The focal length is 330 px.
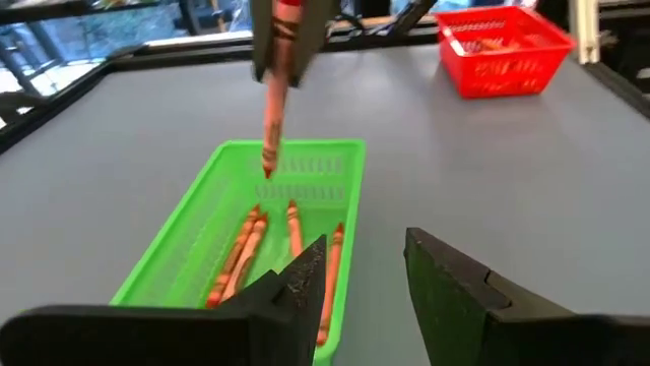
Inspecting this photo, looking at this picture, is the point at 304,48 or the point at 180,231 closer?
the point at 304,48

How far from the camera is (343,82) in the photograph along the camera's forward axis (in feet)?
1.442

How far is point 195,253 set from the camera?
0.204 m

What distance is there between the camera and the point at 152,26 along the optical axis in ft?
9.582

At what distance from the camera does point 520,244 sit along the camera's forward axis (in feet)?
0.738

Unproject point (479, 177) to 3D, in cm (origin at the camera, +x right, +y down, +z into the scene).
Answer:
(12.9, -0.8, 27.8)

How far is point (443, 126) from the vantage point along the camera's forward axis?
34.0 centimetres

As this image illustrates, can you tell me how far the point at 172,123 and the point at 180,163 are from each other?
0.095 metres

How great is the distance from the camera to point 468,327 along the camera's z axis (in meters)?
0.063

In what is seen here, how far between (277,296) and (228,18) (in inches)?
109.51

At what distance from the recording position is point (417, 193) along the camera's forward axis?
0.272 metres

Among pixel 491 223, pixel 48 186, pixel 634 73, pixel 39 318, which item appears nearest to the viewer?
pixel 39 318

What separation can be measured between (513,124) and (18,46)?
367.8cm

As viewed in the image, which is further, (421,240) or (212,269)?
(212,269)

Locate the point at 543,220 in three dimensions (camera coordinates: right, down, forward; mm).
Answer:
(158, 25, 238)

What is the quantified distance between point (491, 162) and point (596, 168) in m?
0.082

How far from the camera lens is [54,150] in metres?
0.394
